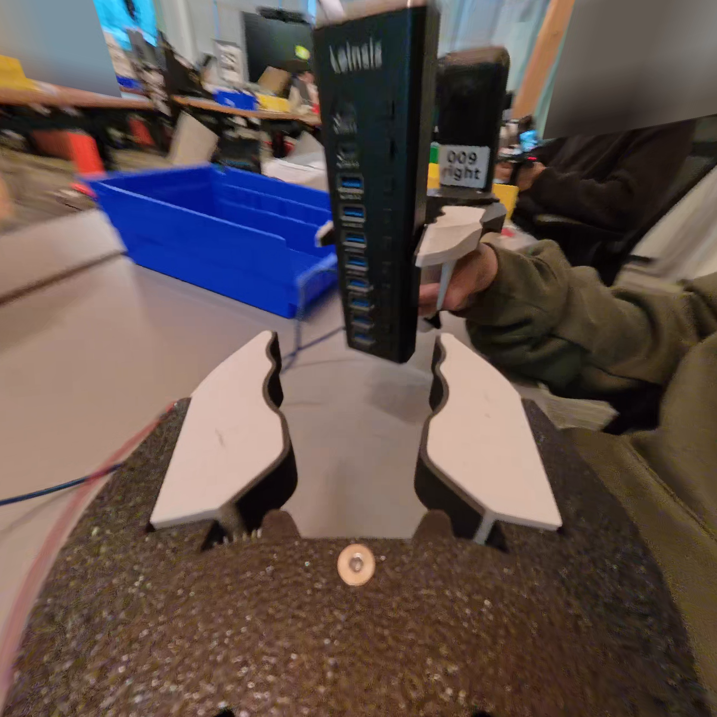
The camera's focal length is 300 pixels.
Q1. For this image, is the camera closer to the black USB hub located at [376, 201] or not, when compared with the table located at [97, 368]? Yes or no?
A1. yes

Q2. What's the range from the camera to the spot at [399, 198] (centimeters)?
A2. Somewhere near 14.5 cm.

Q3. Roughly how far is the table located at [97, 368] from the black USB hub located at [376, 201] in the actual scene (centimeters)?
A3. It's about 29.0 cm.

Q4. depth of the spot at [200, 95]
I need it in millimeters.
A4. It's roughly 2939 mm from the lens.

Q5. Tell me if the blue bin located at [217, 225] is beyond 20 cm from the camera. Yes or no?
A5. yes

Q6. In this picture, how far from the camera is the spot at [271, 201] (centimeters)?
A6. Approximately 49.8 cm.

